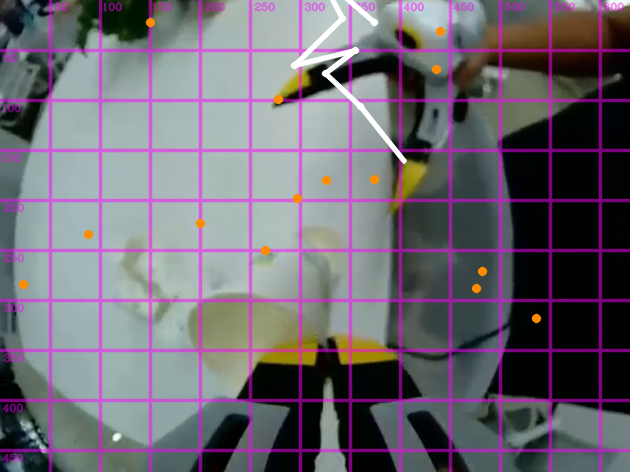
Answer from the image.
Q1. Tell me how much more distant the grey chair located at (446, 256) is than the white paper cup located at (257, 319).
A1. 9.2 in

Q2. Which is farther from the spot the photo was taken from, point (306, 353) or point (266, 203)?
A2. Point (266, 203)

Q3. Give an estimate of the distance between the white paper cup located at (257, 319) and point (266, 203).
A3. 12.8 in

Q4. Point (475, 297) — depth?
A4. 10.9 in

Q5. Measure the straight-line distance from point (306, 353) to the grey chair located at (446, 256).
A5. 12.0 in

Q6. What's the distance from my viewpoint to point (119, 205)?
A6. 16.2 in

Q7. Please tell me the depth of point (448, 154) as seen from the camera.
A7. 12.9 in

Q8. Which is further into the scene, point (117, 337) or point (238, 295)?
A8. Point (117, 337)

